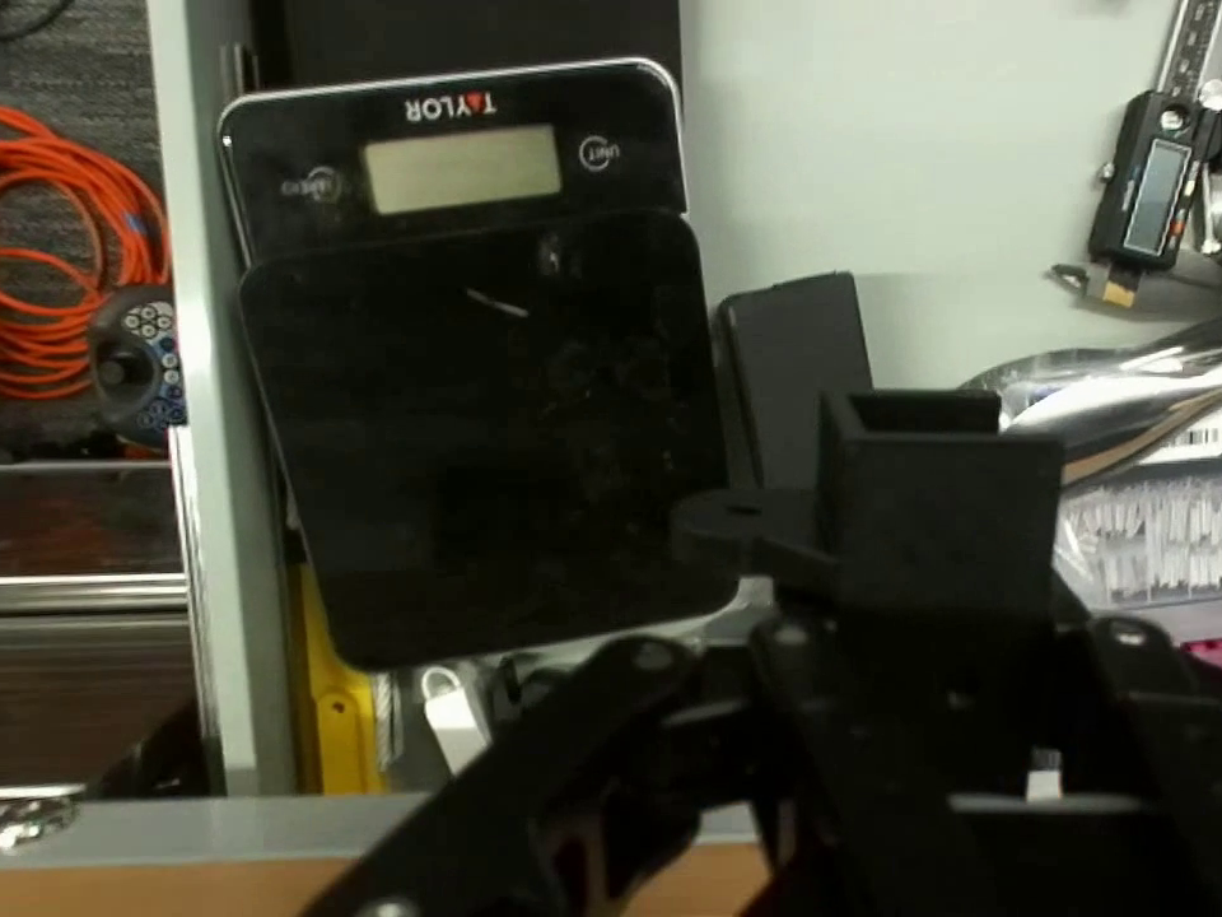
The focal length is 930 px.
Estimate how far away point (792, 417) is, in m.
0.33
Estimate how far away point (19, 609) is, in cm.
46.0
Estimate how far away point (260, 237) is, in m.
0.31
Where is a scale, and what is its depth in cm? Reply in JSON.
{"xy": [474, 313], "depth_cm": 31.1}
